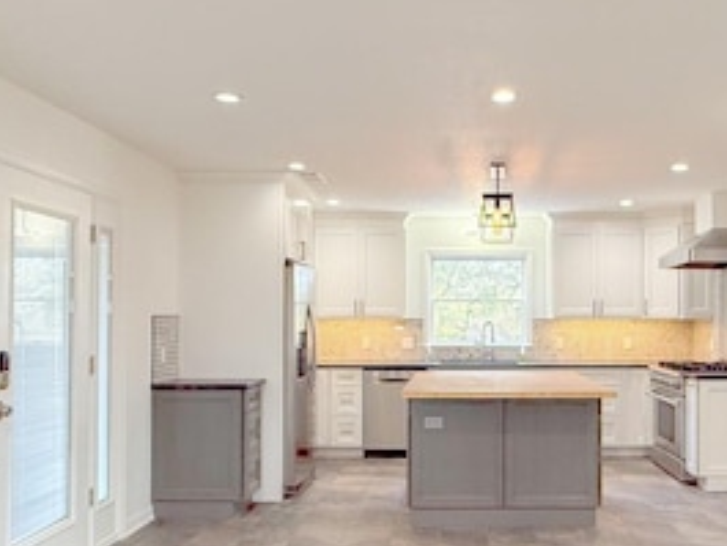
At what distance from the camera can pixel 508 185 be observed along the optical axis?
665 centimetres

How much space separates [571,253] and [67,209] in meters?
5.20

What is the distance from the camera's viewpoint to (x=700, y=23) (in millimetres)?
3066

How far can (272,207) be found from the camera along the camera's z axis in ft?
21.2

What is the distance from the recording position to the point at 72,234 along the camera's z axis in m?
5.03

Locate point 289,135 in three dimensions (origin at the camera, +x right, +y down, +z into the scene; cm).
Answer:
(-40, -80, 528)

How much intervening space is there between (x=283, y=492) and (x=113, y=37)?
3.81 meters

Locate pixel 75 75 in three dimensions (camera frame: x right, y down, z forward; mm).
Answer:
(-1257, -869, 4258)

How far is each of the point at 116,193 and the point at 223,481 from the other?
203 centimetres

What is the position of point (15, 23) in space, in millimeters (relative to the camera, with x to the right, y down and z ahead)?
(-1260, -912, 3590)

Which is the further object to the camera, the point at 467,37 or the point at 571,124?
the point at 571,124

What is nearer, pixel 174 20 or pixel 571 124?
pixel 174 20

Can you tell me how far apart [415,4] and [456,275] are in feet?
19.8

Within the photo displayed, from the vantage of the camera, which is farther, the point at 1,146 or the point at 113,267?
the point at 113,267

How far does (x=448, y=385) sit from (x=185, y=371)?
2.04m

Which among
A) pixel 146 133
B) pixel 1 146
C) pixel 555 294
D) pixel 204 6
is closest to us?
pixel 204 6

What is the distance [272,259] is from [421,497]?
2110 millimetres

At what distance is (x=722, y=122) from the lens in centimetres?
450

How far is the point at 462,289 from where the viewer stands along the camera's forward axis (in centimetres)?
895

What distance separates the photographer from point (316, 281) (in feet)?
29.5

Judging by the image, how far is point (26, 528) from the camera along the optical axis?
446cm

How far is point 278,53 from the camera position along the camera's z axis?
373 cm

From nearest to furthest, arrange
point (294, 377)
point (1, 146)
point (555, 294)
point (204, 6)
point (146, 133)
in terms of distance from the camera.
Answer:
1. point (204, 6)
2. point (1, 146)
3. point (146, 133)
4. point (294, 377)
5. point (555, 294)
